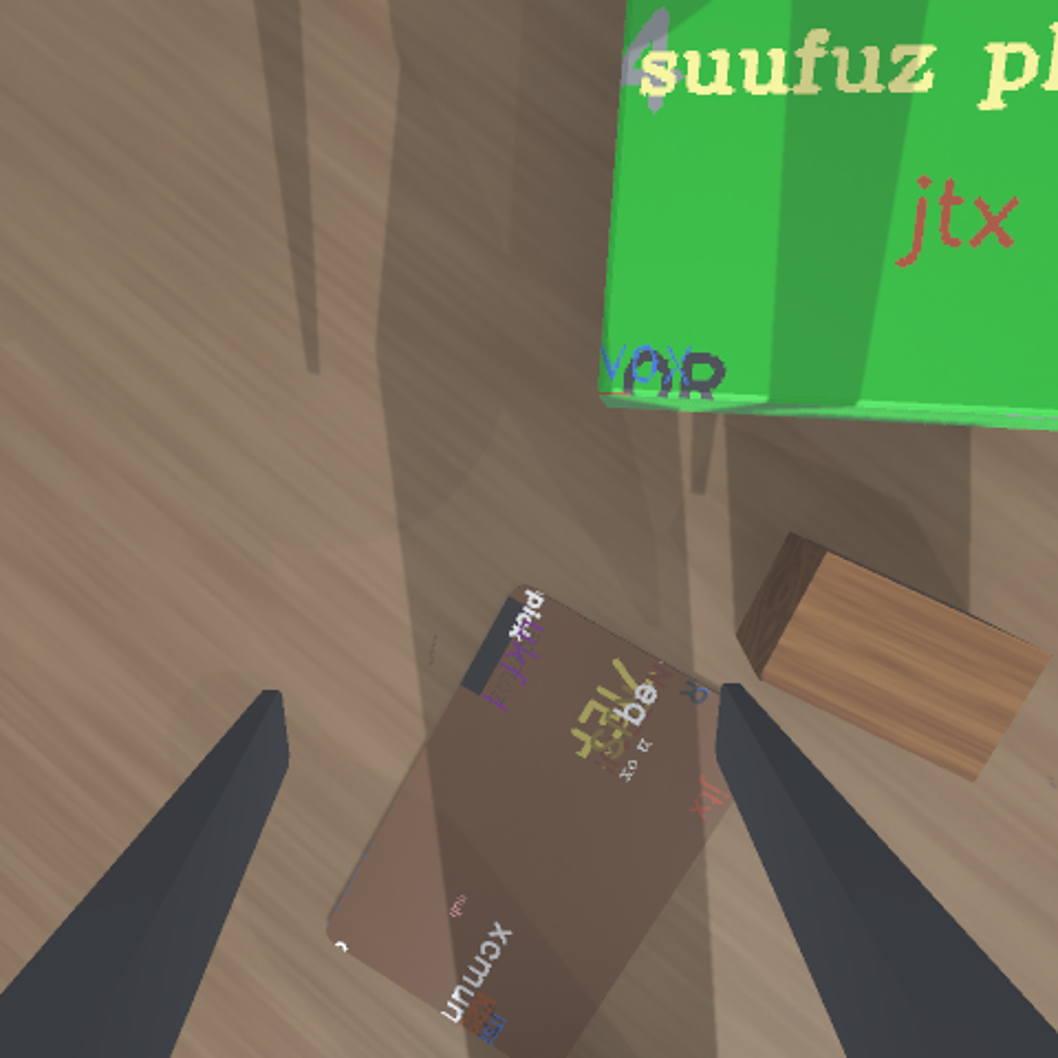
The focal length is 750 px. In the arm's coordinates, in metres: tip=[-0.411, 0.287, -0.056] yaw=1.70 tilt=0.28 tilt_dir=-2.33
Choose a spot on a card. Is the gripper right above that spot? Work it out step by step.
Card: pixel (538, 829)
Going straight down, the gripper lands at: (527, 668)
Error right in the picture: about 0.002 m
Error up in the picture: about -0.032 m
Picture right, in the arm's axes = (cos(yaw), sin(yaw)) = (cos(1.70), sin(1.70)) = (-0.129, 0.992)
Picture up, in the arm's axes = (-sin(yaw), cos(yaw)) = (-0.992, -0.129)
Move = error right * picture right + error up * picture up = 0.002 * (-0.129, 0.992) + (-0.032) * (-0.992, -0.129) = (0.031, 0.006) m
Target = tip + move = (-0.411, 0.287) + (0.031, 0.006) = (-0.380, 0.293) m
Distance to move = sqrt(0.031^2 + 0.006^2) = 0.032 m
Lined up (within 0.02 m)? 0.032 >= 0.02, so no
